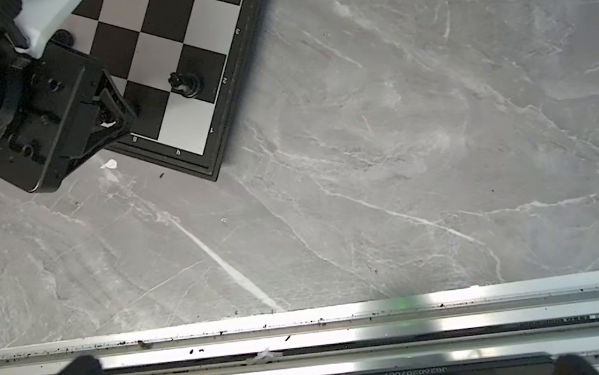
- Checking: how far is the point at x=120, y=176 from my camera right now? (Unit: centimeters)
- 37.3 cm
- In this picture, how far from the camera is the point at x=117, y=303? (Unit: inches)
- 14.9 in
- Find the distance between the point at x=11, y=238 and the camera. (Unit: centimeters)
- 39.1 cm
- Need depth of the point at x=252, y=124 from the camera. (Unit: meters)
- 0.353 m
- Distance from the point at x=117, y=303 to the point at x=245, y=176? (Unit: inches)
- 5.3 in
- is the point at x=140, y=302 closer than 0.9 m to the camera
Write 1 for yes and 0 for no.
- 1
